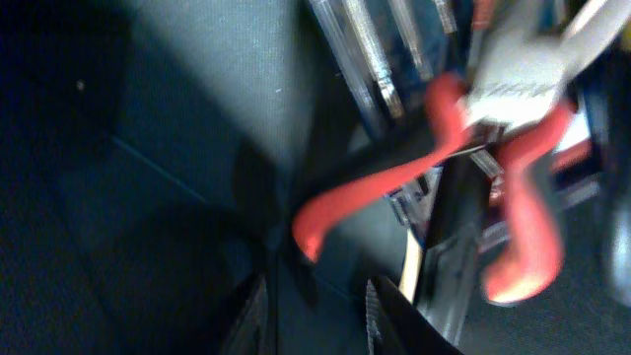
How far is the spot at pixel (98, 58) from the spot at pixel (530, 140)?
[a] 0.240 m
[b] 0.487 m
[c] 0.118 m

[c] 0.118 m

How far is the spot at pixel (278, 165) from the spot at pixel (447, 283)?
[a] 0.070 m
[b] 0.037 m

[a] 0.070 m

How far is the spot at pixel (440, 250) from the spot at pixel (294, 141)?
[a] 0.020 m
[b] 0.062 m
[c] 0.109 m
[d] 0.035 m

[b] 0.062 m

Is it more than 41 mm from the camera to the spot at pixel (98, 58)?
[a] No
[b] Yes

[b] Yes

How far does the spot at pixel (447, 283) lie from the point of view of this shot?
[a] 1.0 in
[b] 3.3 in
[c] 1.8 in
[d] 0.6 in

[b] 3.3 in

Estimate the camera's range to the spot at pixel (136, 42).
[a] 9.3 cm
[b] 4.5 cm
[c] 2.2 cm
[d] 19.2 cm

[a] 9.3 cm

